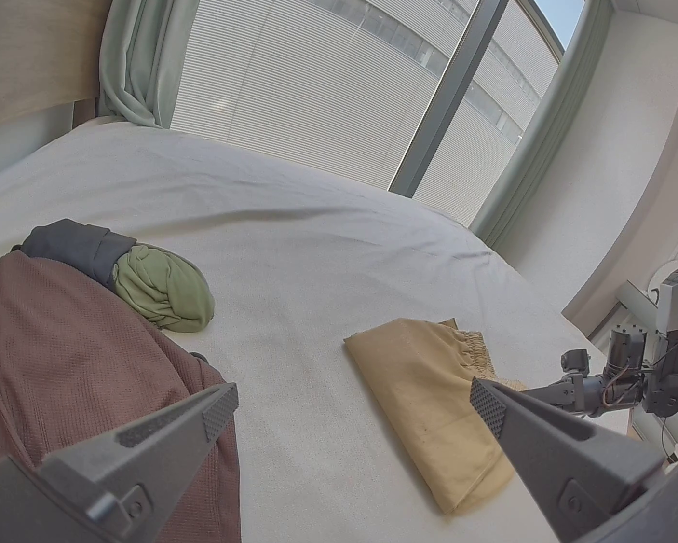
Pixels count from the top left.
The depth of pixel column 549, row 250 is 60.9 inches.
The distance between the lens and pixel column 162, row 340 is 8.5 inches.
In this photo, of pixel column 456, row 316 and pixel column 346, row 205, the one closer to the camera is pixel column 456, row 316.
